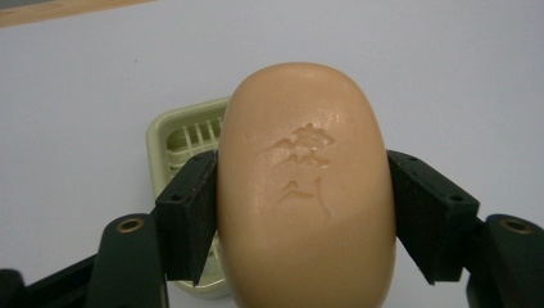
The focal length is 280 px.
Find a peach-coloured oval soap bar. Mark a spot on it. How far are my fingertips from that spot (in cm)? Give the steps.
Where the fingertips would meet: at (295, 172), depth ~ 11.4 cm
Peach-coloured oval soap bar: at (307, 214), depth ~ 7.3 cm
Forward = object depth - fingertip depth = 7.3 - 11.4 = -4.1 cm
Right of the fingertips ~ 0.0 cm
Down from the fingertips ~ 0.9 cm
Straight-line distance = sqrt(forward**2 + right**2 + down**2) = sqrt((-4.1)**2 + 0.0**2 + 0.9**2) = 4.2 cm
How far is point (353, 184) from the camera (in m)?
0.077
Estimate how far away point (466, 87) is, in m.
0.258
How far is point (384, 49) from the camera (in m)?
0.279
